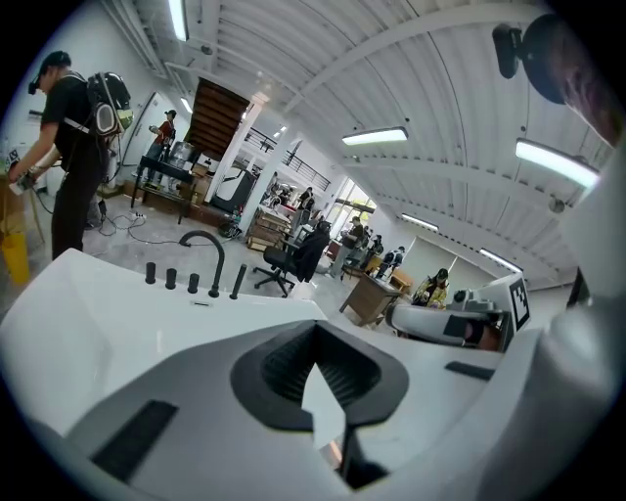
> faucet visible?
Yep.
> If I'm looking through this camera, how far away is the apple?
No apple visible.
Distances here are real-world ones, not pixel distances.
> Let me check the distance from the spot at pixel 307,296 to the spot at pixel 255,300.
4.4 feet.
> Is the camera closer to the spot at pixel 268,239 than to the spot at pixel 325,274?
Yep.
